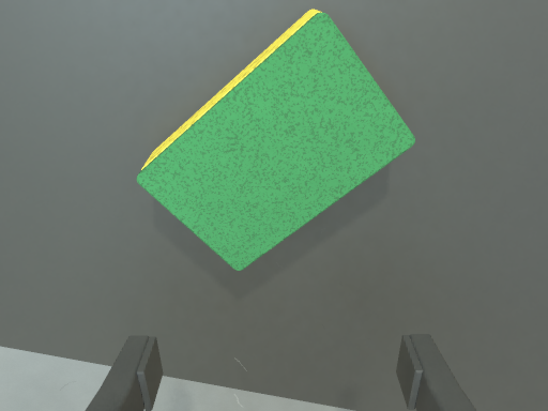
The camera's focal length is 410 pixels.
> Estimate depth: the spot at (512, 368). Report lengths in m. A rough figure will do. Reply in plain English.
Roughly 0.26 metres.
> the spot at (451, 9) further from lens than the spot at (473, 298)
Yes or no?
no
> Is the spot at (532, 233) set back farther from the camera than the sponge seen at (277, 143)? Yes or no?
yes
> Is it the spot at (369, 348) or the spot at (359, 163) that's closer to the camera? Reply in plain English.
The nearer one is the spot at (359, 163).
